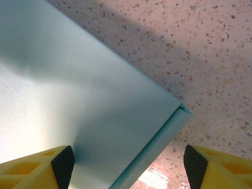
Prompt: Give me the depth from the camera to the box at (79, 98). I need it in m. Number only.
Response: 0.092

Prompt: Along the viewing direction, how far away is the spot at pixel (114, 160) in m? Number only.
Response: 0.089

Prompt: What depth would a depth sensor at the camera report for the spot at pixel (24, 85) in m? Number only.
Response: 0.098

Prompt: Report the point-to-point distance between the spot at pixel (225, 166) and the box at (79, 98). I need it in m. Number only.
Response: 0.081

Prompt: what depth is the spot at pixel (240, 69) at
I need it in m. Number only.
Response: 0.107

